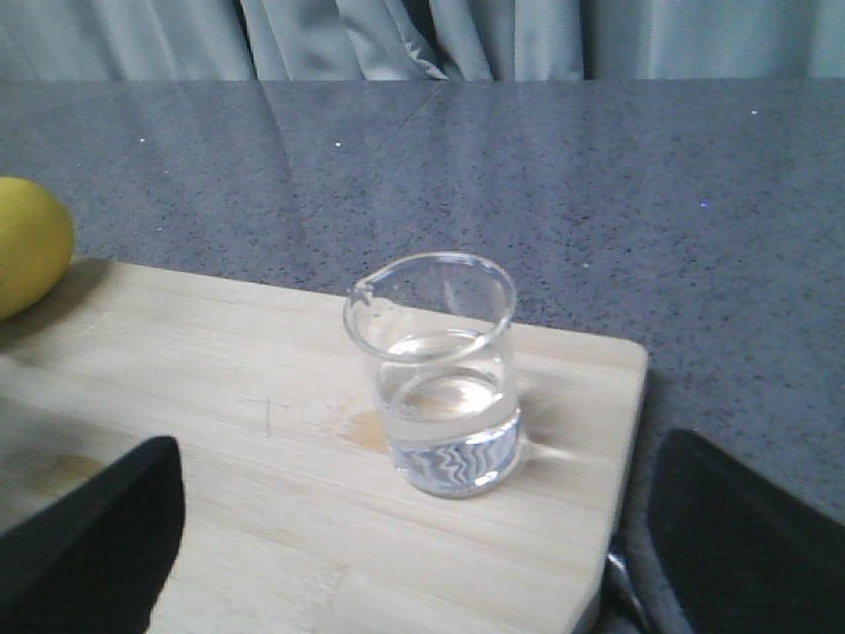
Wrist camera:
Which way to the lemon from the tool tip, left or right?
left
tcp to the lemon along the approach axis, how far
0.196 m
